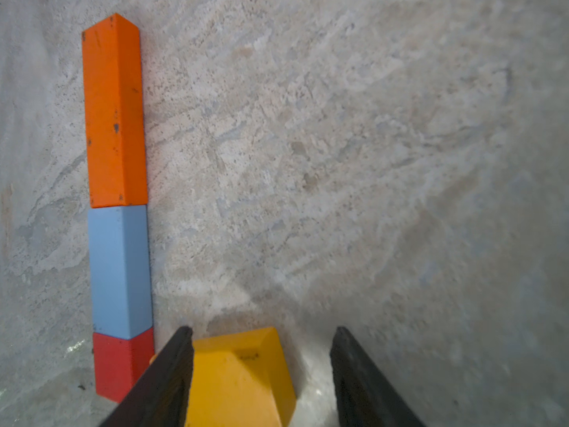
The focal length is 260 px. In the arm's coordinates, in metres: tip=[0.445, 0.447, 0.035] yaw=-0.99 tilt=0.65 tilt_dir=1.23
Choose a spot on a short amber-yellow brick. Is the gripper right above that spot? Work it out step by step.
Short amber-yellow brick: at (238, 380)
Going straight down, the gripper lands at: (274, 333)
Error right in the image ≈ -0.010 m
Error up in the image ≈ -0.016 m
Image right, in the arm's axes = (cos(yaw), sin(yaw)) = (cos(-0.99), sin(-0.99)) = (0.549, -0.836)
Image up, in the arm's axes = (-sin(yaw), cos(yaw)) = (0.836, 0.549)
Move = error right · image right + error up · image up = -0.010 · (0.549, -0.836) + (-0.016) · (0.836, 0.549) = (-0.019, 0.000) m
Target = tip + move = (0.445, 0.447) + (-0.019, 0.000) = (0.426, 0.447) m
Distance to move = √((-0.019)² + 0.000²) = 0.019 m
Lined up (within 0.02 m)? 0.019 < 0.02, so yes
